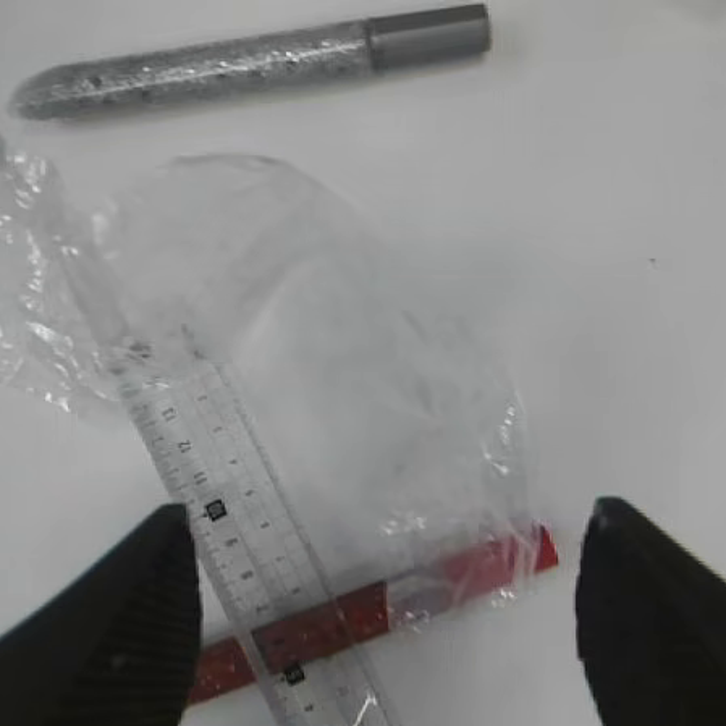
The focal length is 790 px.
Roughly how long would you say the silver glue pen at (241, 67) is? 13.7 centimetres
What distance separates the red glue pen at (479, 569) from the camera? 23.5 centimetres
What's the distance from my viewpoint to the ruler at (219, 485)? 23.0 centimetres
